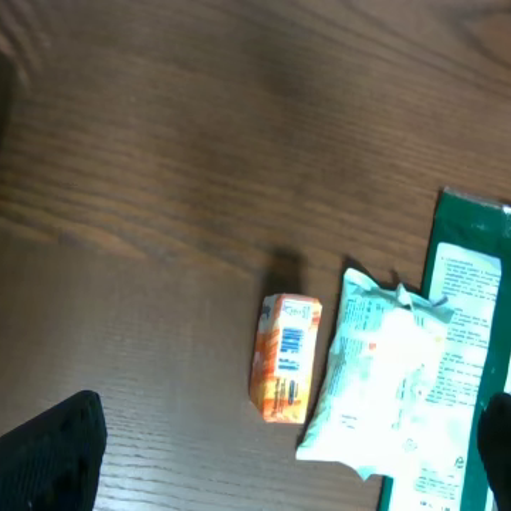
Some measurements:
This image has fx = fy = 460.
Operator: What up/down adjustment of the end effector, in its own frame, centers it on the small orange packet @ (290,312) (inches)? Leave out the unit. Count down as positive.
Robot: 3.1
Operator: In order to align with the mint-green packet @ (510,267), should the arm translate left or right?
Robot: right
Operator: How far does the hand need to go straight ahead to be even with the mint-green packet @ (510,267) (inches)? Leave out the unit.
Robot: 9.6
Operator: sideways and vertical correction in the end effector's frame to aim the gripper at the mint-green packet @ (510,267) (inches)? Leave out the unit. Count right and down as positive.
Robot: 6.7, 3.6
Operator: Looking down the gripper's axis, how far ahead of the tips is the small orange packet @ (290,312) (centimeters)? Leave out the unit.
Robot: 16.2
